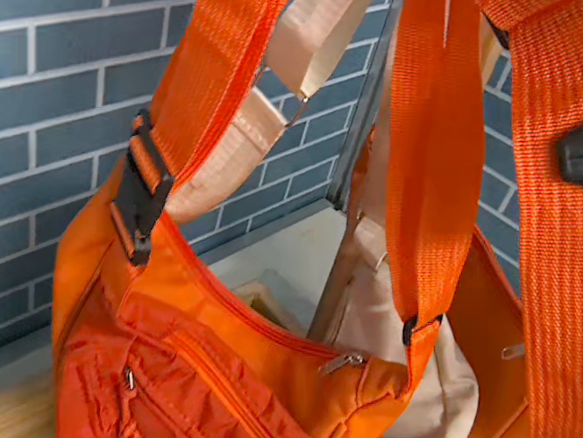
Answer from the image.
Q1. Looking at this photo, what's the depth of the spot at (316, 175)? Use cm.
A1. 80.3 cm

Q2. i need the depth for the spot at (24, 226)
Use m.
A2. 0.476 m

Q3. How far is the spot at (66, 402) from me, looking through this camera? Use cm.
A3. 37.2 cm

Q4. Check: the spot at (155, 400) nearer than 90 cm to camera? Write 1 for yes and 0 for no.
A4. 1

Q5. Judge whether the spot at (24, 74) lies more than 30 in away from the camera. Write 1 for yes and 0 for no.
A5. 0

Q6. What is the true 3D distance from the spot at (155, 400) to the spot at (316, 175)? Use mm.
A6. 463 mm

